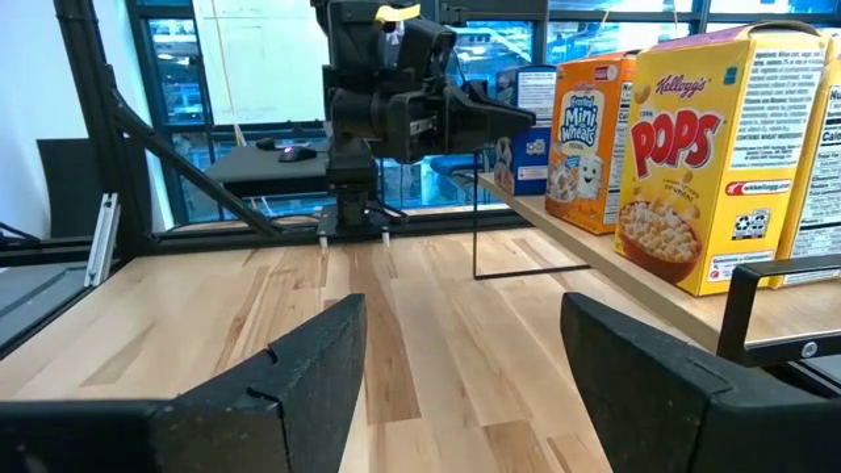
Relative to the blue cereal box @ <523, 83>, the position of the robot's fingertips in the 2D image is lower.
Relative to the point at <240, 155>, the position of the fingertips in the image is lower.
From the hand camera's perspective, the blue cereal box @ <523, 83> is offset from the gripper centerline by 51 mm up.
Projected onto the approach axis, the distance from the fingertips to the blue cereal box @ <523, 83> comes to 332 mm.
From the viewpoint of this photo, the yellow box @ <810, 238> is 197 mm away.
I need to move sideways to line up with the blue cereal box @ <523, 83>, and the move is 78 mm right.
